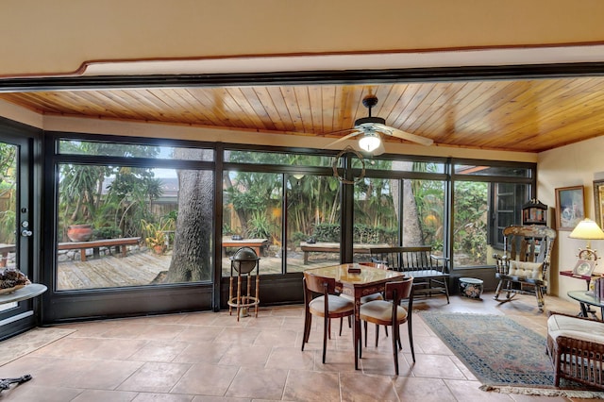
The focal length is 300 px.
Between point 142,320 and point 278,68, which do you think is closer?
point 278,68

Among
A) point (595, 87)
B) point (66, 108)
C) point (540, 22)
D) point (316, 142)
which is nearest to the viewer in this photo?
point (540, 22)

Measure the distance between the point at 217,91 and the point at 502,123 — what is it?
3690 millimetres

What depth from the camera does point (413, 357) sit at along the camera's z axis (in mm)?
2809

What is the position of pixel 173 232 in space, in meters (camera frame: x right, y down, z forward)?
(-1.85, 0.45, 4.25)

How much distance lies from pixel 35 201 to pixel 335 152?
3.98m

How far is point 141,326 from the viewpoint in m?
3.60

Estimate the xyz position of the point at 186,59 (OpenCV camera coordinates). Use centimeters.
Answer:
(-57, -70, 147)

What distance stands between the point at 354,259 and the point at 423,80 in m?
3.70

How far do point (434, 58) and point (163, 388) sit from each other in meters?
2.94

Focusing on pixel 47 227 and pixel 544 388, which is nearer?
pixel 544 388

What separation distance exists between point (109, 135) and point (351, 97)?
3127 millimetres

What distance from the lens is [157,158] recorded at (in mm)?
4074

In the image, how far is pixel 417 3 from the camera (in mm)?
1326

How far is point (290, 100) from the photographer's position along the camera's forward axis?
3.28 meters

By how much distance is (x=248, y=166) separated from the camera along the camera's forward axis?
14.5ft

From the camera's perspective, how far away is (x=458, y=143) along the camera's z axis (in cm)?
522

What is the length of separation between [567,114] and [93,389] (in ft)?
18.5

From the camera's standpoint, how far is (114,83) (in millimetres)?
1668

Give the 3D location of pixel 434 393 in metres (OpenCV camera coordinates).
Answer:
(1.04, 1.51, 2.33)

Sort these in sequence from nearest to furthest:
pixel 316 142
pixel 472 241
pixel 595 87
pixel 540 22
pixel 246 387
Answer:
pixel 540 22 < pixel 246 387 < pixel 595 87 < pixel 316 142 < pixel 472 241

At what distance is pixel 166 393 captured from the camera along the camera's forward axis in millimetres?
2295

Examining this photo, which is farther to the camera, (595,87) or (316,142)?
(316,142)
